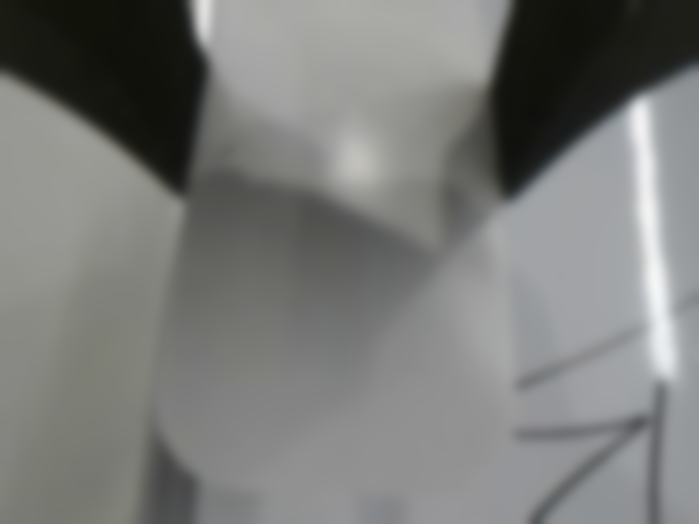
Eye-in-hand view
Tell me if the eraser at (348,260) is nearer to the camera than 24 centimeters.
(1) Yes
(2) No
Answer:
1
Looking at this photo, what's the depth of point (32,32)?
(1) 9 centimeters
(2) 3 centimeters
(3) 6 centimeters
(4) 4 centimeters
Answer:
3
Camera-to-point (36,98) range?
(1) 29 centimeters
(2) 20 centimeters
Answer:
2
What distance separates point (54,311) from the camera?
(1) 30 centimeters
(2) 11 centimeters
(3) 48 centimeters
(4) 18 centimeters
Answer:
4
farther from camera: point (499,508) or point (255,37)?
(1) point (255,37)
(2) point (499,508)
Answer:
2
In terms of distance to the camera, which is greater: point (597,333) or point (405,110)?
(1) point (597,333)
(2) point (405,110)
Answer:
1
